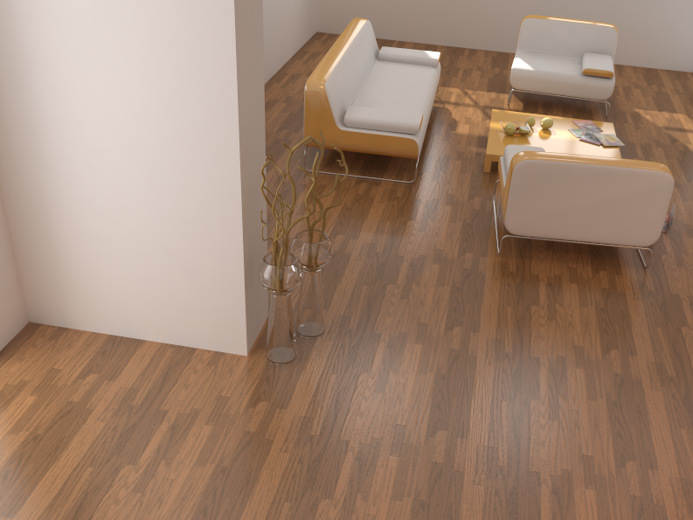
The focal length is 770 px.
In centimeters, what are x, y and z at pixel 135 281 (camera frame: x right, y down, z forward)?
(-98, 10, 365)

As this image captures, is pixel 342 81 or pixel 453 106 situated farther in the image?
pixel 453 106

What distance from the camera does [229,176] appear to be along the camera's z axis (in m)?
3.27

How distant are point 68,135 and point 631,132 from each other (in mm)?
4918

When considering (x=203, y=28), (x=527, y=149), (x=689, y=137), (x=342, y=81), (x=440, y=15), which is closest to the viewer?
(x=203, y=28)

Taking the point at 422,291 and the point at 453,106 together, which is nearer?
the point at 422,291

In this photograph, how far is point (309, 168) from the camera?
566 centimetres

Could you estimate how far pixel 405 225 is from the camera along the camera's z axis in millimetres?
4954

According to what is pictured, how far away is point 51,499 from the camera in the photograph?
2949 millimetres

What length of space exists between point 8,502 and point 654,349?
3027mm

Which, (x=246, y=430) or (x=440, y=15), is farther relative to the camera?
(x=440, y=15)

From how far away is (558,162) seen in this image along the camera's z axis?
4.29 metres

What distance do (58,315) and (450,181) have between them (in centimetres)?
288

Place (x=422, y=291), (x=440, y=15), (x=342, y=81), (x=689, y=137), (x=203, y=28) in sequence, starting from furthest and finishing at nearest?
(x=440, y=15) > (x=689, y=137) > (x=342, y=81) > (x=422, y=291) > (x=203, y=28)

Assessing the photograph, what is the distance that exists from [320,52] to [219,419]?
18.6ft

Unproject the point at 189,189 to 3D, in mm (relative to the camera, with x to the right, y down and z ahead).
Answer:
(-669, -301, 3345)

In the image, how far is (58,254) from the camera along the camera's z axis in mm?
3668

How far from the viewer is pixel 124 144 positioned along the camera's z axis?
330cm

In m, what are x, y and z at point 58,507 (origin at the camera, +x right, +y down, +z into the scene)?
(-1.07, 0.92, 2.92)

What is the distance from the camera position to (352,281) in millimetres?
4350

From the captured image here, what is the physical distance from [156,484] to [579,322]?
2.30m

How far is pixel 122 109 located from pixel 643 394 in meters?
2.65

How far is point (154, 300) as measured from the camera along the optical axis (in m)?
3.69
